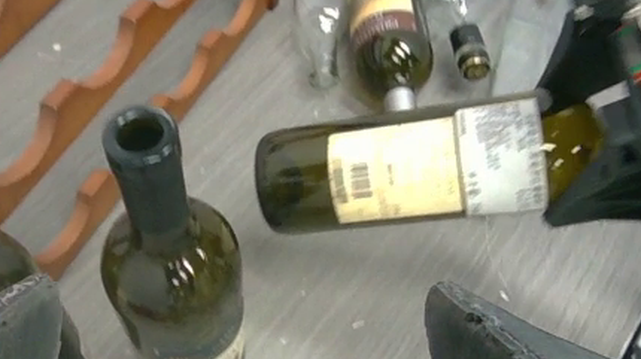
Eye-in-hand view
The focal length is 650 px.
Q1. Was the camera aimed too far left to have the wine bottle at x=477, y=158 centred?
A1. Yes

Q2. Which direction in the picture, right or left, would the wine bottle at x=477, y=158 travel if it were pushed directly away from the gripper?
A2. Right

